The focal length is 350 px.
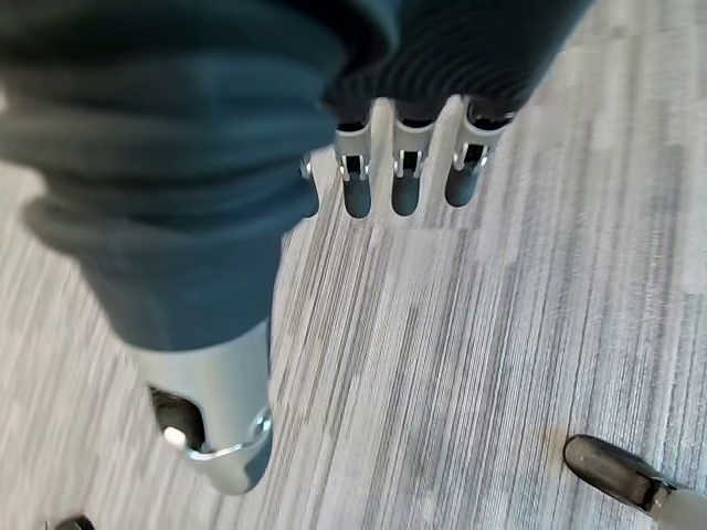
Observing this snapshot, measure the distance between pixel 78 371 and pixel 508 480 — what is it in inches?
52.96

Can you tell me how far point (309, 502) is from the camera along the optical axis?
0.687m

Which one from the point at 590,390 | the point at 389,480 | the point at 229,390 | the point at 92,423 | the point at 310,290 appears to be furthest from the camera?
the point at 92,423

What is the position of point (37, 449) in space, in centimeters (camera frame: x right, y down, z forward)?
(-108.6, 60.7, 123.3)

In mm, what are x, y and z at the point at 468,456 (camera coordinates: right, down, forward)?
(215, 291, 579)

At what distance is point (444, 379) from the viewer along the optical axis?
62.3 cm

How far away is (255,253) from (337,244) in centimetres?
75.1

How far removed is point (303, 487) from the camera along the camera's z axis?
70.1cm

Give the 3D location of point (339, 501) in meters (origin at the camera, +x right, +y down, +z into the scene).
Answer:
(0.001, 0.418, 0.660)

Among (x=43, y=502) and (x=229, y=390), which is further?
(x=43, y=502)

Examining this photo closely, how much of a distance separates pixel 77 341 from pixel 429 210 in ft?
4.302

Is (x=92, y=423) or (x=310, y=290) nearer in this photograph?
(x=310, y=290)

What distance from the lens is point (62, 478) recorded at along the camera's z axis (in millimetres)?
1111

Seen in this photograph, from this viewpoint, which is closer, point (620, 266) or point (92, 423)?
point (620, 266)

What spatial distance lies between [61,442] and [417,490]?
4.010ft

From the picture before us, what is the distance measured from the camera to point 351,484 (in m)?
0.657

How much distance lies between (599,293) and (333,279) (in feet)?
1.577

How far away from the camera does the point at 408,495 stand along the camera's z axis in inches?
23.94

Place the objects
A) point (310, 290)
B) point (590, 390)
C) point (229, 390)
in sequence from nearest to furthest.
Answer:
point (229, 390) < point (590, 390) < point (310, 290)

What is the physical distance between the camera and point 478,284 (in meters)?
0.629

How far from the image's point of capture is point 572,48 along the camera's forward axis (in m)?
0.640

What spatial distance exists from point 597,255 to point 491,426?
32.3cm

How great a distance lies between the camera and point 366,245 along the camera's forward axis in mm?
759
